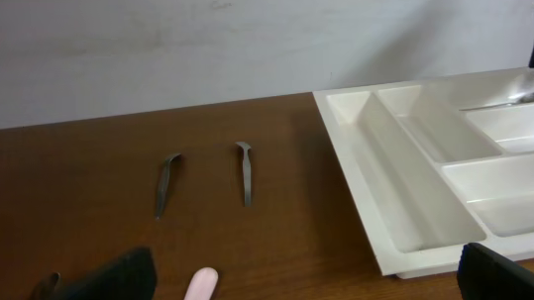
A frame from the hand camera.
> The pink handle is on the left or the right of the end effector?
Left.
> How far should the end effector advance along its axis to be level with the pink handle? Give it in cm. Roughly is fine. Don't use digits.
Thirteen centimetres.
